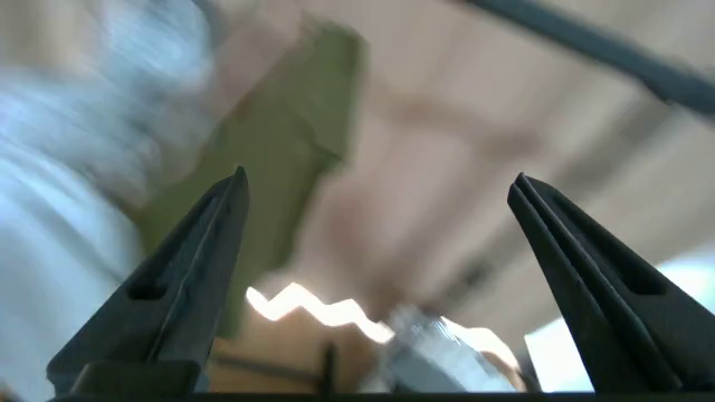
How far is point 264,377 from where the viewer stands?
99.3 centimetres

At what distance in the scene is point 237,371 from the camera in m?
0.98
